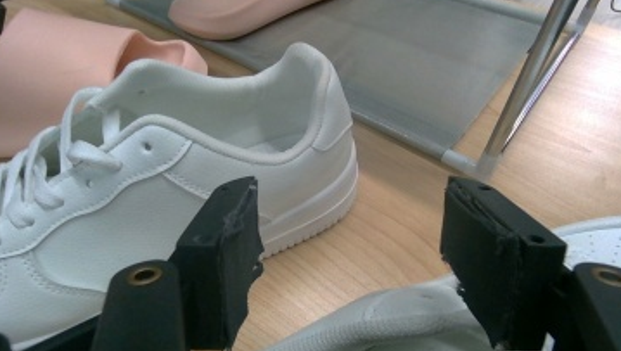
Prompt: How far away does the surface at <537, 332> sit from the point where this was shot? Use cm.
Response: It's 7.2 centimeters away.

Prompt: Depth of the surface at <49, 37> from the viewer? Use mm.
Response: About 273 millimeters.

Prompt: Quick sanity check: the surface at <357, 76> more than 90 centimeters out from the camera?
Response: No.

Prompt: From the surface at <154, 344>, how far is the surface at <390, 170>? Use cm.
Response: Best guess: 24.1 centimeters.

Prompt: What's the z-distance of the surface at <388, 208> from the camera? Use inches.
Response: Estimated at 10.0 inches.

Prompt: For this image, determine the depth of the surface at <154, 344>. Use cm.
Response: It's about 5.2 centimeters away.

